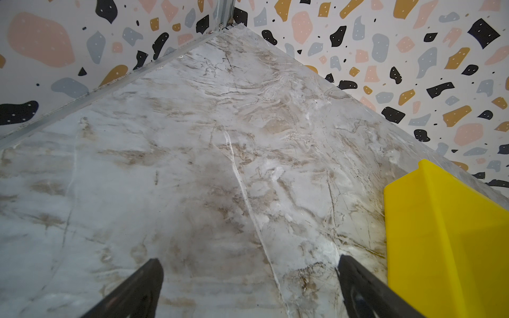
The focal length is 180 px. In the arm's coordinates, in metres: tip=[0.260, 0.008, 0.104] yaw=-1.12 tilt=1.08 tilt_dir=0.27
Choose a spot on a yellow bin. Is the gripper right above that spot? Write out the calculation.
Yellow bin: pixel (441, 262)
Going straight down, the gripper lands at: (217, 280)
Error right in the picture ≈ 0.218 m
Error up in the picture ≈ 0.012 m
Picture right, in the arm's axes = (cos(yaw), sin(yaw)) = (cos(-1.12), sin(-1.12)) = (0.436, -0.900)
Picture up, in the arm's axes = (-sin(yaw), cos(yaw)) = (0.900, 0.436)
Move = error right * picture right + error up * picture up = 0.218 * (0.436, -0.900) + 0.012 * (0.900, 0.436) = (0.106, -0.191) m
New position = tip + move = (0.260, 0.008) + (0.106, -0.191) = (0.366, -0.183) m
Distance to move = sqrt(0.106^2 + (-0.191)^2) = 0.218 m
Lined up (within 0.02 m)? 0.218 >= 0.02, so no
